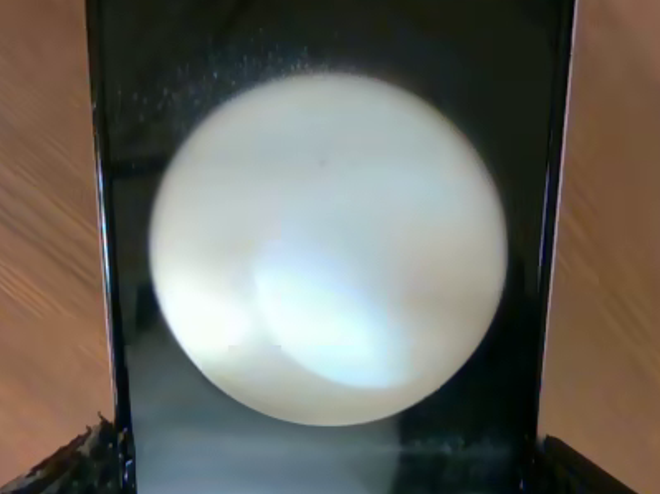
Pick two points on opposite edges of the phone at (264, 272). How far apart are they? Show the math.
Actual size: about 7.5 cm
Edge pixels: (106, 272), (550, 272)
Size in pixels = 550 - 106 = 444 px
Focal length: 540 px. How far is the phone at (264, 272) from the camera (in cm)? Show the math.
Distance from the camera = focal length * actual size / size in pixels = 540 * 7.5 / 444 = 9.1 cm
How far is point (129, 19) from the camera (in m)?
0.083
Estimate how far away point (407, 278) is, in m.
0.089
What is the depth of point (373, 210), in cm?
8.8
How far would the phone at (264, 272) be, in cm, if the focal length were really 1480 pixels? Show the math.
Distance from the camera = focal length * actual size / size in pixels = 1480 * 7.5 / 444 = 25.0 cm
